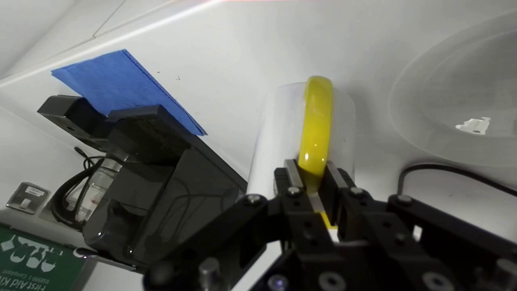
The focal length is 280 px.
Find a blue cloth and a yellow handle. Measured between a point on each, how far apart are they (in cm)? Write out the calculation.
Blue cloth: pixel (110, 79), depth ~ 45.2 cm
Yellow handle: pixel (318, 96), depth ~ 16.3 cm
Offset in the image plane ~ 28.4 cm
Depth offset = 45.2 - 16.3 = 28.9 cm
Total distance = sqrt(offset in the image plane**2 + depth offset**2) = sqrt(28.4**2 + 28.9**2) = 40.5 cm
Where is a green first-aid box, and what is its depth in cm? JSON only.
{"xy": [40, 266], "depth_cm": 84.3}
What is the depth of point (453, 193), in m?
0.397
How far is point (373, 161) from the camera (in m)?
0.398
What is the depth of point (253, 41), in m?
0.284
